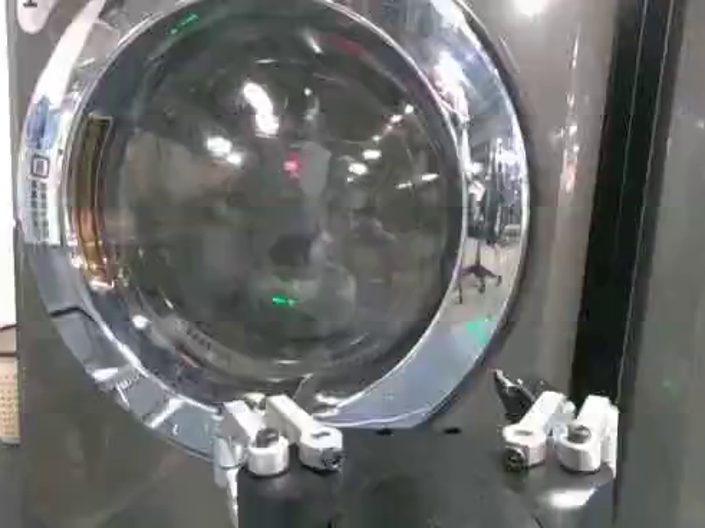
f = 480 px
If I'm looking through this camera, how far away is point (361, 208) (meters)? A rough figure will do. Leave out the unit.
0.56
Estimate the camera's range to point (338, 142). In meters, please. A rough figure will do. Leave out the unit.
0.54
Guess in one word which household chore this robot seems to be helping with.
Laundry
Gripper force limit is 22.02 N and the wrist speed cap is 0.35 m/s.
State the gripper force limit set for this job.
22.02 N
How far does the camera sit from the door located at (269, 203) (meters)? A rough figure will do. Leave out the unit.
0.57
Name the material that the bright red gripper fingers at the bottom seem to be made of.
The fingers are white, not red.
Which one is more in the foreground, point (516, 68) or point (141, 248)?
point (516, 68)
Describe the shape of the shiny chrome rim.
Round, like a ring
